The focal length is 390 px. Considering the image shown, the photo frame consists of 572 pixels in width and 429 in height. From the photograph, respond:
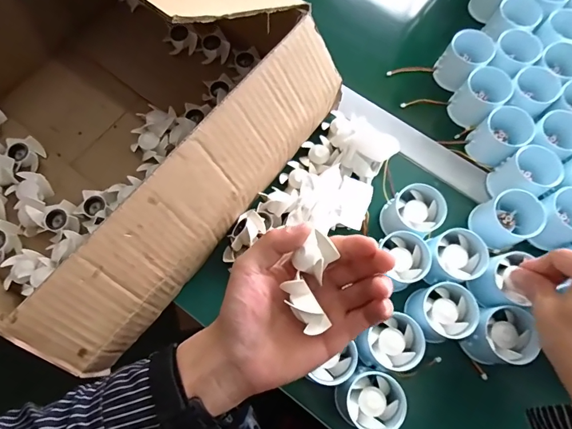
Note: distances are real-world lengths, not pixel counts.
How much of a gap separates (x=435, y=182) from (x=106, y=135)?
1.304 ft

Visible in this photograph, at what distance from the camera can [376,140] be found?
0.45m

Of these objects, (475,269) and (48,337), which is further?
(475,269)

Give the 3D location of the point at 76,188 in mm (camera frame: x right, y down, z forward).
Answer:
(-243, -30, 444)

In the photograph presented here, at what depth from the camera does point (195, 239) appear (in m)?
0.37

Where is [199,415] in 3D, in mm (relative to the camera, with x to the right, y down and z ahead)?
(-65, 150, 291)

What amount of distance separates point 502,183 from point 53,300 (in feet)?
1.53

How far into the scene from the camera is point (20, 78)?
0.49 m

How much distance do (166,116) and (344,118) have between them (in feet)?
0.69

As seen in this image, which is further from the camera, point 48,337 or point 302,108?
point 302,108

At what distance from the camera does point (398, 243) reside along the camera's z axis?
0.41 meters

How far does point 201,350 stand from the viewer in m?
0.30

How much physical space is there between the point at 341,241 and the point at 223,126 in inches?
6.15

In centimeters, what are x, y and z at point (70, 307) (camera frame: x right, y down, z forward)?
(-17.5, 7.5, 31.2)

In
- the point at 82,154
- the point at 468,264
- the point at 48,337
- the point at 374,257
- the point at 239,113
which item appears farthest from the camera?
the point at 82,154

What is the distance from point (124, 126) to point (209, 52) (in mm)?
141

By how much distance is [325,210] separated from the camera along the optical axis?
42.0 centimetres

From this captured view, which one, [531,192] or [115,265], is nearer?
[115,265]

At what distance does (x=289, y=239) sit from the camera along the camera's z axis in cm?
29.0

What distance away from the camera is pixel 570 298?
0.32 m

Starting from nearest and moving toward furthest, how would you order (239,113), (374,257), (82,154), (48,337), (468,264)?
(374,257), (48,337), (239,113), (468,264), (82,154)

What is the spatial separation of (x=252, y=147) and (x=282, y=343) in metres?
0.19

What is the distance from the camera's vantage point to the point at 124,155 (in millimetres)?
474
